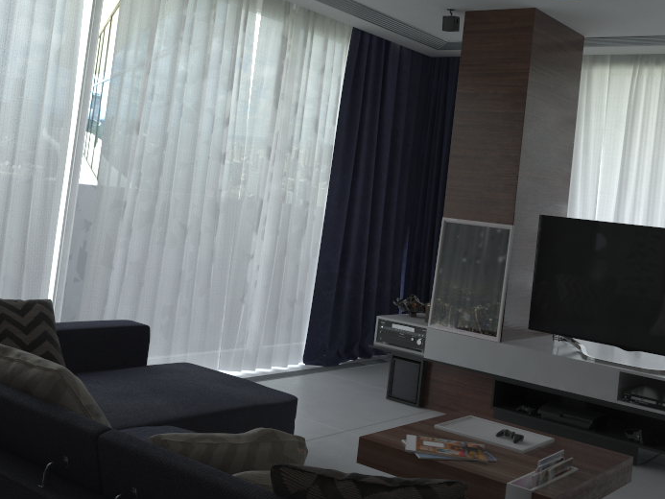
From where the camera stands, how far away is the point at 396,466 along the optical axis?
327 centimetres

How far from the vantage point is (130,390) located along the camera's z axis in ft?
12.2

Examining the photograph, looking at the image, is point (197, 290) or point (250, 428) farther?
point (197, 290)

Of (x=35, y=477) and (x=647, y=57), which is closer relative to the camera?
(x=35, y=477)

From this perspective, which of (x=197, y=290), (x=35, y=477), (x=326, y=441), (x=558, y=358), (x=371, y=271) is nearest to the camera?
(x=35, y=477)

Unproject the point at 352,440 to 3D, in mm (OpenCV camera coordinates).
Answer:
(108, 990, 4569)

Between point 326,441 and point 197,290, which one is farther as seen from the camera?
point 197,290

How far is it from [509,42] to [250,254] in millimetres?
2192

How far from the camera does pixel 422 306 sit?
5.85m

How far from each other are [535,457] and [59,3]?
10.8 ft

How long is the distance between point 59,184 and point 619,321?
3.22m

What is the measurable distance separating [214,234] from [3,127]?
1.53m

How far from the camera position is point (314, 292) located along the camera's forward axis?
21.0 ft

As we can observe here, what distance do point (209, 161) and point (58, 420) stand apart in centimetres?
332

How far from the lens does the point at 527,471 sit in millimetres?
3153

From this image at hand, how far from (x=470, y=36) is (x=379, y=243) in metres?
2.08

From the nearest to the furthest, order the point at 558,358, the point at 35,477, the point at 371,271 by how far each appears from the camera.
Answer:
the point at 35,477, the point at 558,358, the point at 371,271

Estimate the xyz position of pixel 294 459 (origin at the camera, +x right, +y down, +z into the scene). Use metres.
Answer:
(-0.09, 0.51, 2.18)

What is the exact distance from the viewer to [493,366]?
5.12 metres

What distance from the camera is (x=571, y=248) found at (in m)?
5.04

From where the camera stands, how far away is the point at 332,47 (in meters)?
6.17

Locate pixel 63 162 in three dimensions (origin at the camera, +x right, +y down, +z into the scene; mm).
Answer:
(-1456, -474, 4637)

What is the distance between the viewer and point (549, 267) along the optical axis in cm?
513
